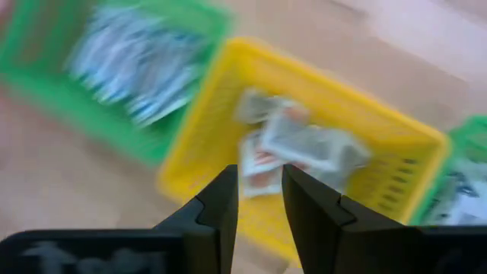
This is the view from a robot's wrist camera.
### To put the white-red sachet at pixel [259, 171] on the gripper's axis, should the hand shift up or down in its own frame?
down

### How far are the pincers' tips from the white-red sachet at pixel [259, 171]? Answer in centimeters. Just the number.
9.0

